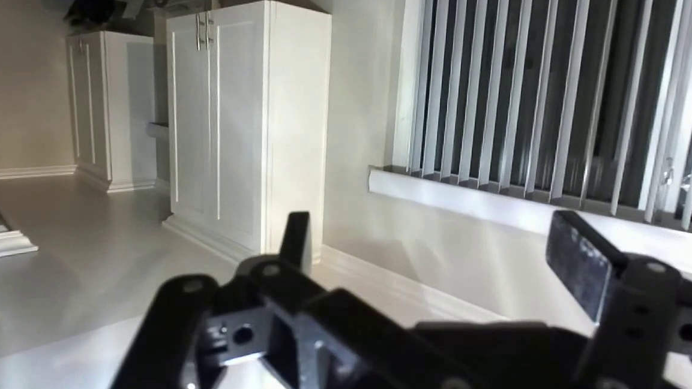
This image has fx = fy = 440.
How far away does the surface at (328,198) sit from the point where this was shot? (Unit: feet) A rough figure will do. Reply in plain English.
The surface at (328,198) is at a depth of 7 feet.

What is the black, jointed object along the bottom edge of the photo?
It is the gripper that the camera is mounted on.

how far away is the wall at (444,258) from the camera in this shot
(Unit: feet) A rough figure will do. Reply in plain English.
The camera depth at the wall at (444,258) is 5 feet.

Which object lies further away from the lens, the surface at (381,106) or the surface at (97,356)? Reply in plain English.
Of the surface at (381,106) and the surface at (97,356), the one sitting further away is the surface at (381,106).

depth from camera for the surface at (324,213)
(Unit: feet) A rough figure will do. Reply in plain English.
The surface at (324,213) has a depth from the camera of 7 feet.

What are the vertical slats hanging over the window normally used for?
Blocking light and giving privacy

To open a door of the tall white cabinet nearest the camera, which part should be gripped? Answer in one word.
Handle

